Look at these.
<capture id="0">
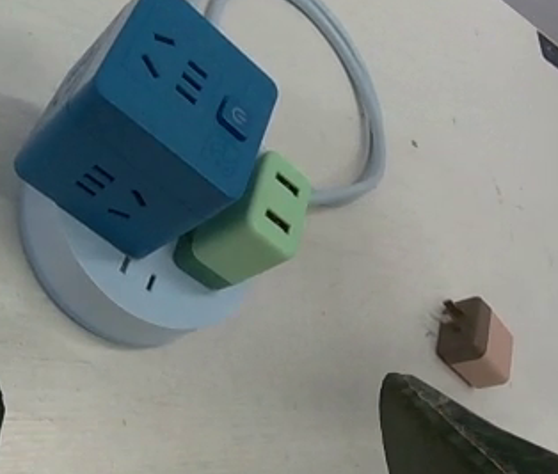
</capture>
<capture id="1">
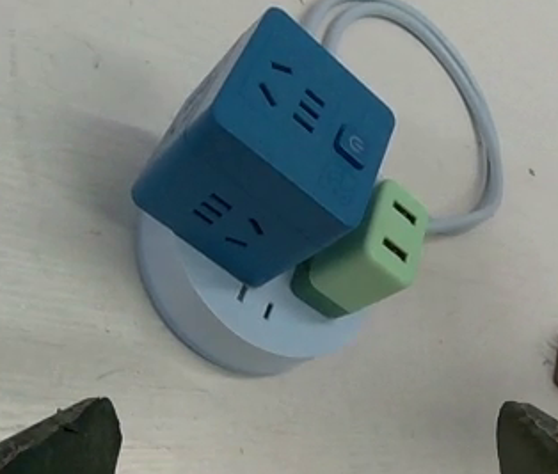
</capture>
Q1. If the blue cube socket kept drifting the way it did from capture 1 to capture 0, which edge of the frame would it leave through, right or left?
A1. left

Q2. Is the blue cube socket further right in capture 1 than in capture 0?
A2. yes

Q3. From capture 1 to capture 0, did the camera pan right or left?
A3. right

